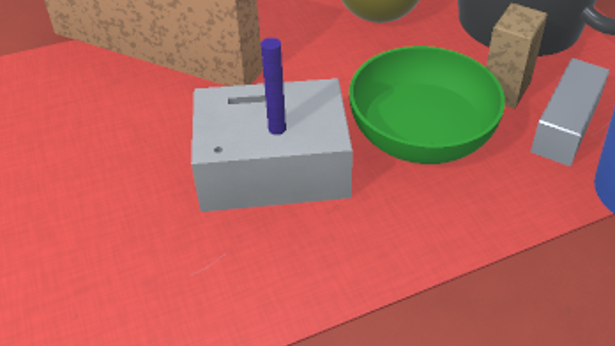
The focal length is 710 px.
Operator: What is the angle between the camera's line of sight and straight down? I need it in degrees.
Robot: 43
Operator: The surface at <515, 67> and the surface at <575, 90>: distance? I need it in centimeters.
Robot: 3.4
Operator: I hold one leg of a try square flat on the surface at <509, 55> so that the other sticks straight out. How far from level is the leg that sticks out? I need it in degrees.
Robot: 0
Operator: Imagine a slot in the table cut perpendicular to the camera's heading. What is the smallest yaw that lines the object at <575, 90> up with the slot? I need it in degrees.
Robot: 59
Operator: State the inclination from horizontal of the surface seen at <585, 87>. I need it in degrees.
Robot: 0
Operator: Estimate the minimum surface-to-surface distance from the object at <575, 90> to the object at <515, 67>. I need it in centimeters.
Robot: 1.8
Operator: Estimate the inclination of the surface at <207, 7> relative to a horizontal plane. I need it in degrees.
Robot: 90
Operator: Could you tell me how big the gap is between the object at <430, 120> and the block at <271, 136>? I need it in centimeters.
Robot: 0.5
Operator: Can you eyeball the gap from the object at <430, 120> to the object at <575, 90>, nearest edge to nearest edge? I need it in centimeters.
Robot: 1.9
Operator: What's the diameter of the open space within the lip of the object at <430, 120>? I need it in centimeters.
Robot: 7.8
